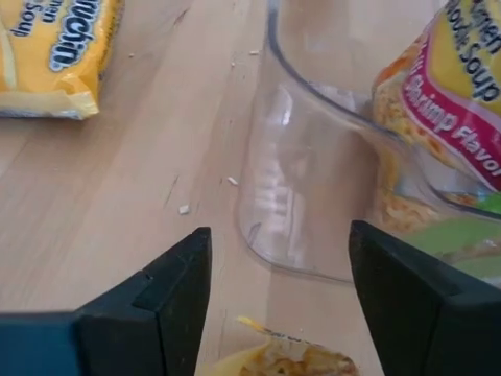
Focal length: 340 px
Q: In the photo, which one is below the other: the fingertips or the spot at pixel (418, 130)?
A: The fingertips appear below the spot at pixel (418, 130) in the photo.
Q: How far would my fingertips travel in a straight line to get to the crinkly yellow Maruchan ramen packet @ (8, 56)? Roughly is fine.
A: The gap is 0.16 meters.
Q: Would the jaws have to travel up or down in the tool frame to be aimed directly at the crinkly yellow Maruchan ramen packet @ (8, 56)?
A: Move up.
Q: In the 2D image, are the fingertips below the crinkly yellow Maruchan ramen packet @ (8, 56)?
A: Yes.
